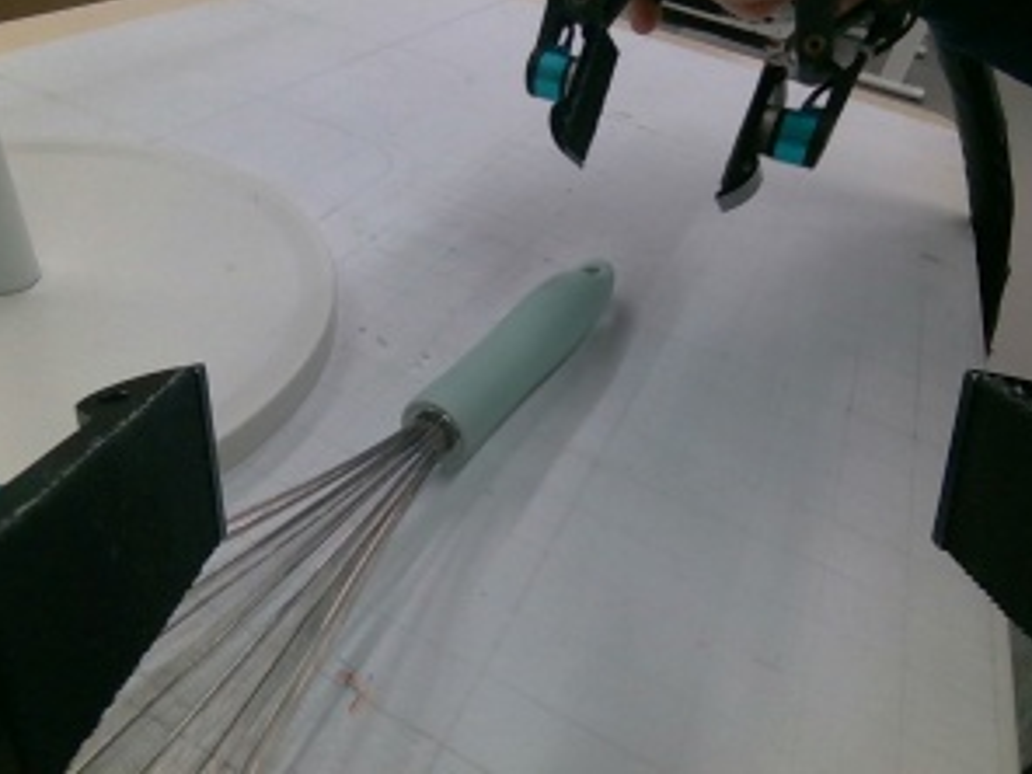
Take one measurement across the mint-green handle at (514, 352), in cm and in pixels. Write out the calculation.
Real size ≈ 2.2 cm
Edges: (493, 331), (543, 381)
Size in pixels = √((543 − 493)² + (381 − 331)²) = 71 px
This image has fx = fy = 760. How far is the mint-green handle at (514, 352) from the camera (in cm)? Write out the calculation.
Depth = focal length × real size / size in pixels = 760 × 2.2 / 71 = 23.5 cm
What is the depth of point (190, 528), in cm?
8.8
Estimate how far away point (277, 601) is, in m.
0.18
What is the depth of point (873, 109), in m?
0.58
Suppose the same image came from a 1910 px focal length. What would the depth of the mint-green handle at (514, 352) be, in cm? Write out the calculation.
Depth = focal length × real size / size in pixels = 1910 × 2.2 / 71 = 59.2 cm
